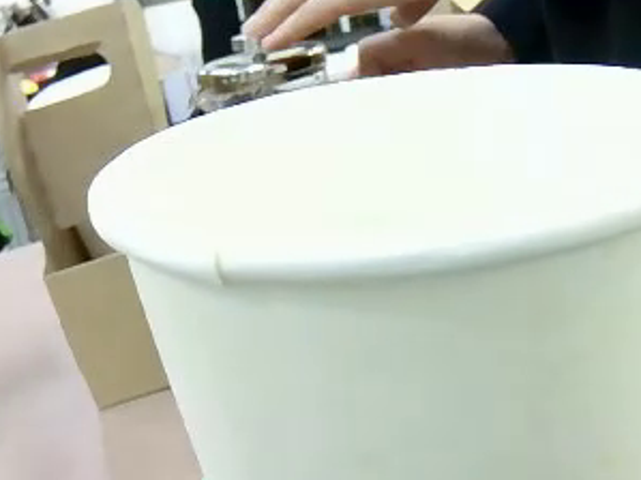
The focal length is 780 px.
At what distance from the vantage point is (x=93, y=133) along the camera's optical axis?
494 mm

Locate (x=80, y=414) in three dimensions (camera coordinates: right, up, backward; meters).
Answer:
(-0.150, -0.106, -0.459)

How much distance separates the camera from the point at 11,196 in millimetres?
2184

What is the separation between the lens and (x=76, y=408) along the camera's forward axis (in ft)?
1.532

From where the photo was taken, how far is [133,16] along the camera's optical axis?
0.481m

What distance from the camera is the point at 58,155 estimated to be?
496 millimetres

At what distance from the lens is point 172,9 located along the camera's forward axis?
5836 millimetres

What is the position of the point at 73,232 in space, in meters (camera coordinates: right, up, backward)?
(-0.178, 0.005, -0.545)

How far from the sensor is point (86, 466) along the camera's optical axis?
1.328 ft

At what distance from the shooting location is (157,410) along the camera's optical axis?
0.447 meters

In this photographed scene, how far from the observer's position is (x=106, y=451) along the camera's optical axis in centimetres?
41.6
